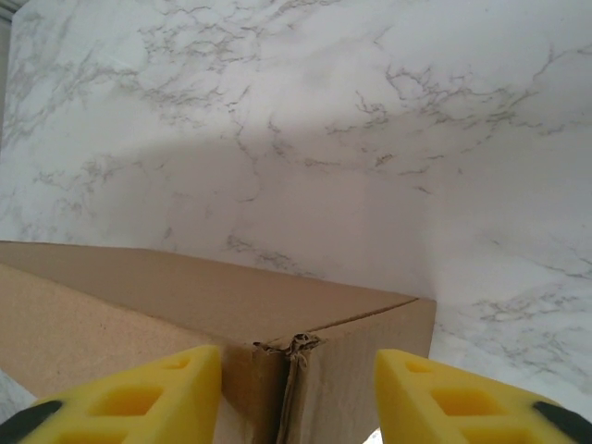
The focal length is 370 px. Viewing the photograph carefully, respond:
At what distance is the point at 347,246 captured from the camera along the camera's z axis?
0.830 ft

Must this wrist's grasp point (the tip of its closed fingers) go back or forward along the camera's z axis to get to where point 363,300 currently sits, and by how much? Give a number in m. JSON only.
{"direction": "forward", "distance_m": 0.090}

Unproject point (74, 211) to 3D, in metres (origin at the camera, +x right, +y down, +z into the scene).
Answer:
(-0.287, -0.018, 0.468)

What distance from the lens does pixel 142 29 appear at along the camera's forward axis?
0.421 meters

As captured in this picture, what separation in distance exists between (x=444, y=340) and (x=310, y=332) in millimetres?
138

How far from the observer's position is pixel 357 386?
0.406 feet

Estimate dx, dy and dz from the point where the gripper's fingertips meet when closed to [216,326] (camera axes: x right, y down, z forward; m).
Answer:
(-0.024, -0.006, 0.013)

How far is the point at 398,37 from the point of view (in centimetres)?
24.7

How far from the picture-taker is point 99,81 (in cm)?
46.5

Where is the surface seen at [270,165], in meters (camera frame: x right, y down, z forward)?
(-0.021, -0.049, 0.297)

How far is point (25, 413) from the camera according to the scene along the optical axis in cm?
6.0

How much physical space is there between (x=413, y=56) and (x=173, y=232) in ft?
0.847

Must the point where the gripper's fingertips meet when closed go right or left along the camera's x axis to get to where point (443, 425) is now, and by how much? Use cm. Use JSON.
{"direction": "right", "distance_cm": 2.3}

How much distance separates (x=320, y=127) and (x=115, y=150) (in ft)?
0.916

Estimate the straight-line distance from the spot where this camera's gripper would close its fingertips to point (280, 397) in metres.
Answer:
0.010

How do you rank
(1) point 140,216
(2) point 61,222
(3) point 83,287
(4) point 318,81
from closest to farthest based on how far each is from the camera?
(3) point 83,287 < (4) point 318,81 < (1) point 140,216 < (2) point 61,222

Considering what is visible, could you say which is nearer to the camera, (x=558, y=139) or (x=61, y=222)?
(x=558, y=139)

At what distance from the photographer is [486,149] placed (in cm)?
21.1

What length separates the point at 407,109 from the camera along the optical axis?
23.9 centimetres

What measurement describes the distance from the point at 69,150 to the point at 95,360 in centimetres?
45.5

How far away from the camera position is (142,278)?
185mm

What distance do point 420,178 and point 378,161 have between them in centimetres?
3.1

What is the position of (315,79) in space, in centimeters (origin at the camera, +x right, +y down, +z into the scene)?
(1.6, -11.3, 28.1)

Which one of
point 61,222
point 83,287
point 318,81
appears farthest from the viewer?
point 61,222

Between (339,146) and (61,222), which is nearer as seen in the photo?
(339,146)

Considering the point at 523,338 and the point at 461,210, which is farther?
the point at 461,210

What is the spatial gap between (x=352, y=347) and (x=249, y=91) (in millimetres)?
262
